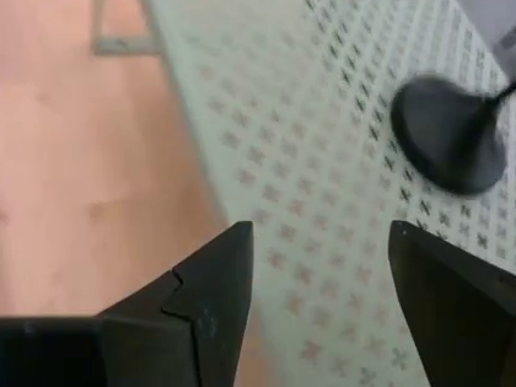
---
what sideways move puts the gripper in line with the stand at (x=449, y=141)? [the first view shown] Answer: I'd say 6.5 cm right.
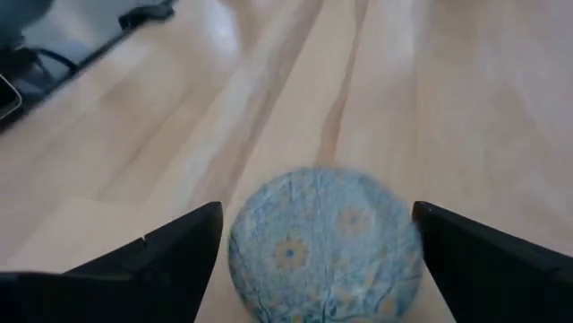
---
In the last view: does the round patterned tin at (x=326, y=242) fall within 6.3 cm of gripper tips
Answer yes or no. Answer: Yes.
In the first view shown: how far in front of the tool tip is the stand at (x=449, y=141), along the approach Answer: Around 7.8 cm to go.
